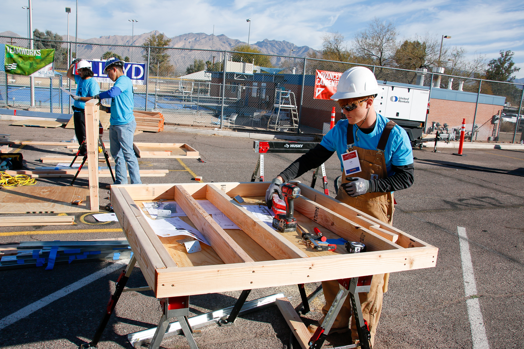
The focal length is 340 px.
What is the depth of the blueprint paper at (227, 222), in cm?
273.0
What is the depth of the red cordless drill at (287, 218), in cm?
261.1
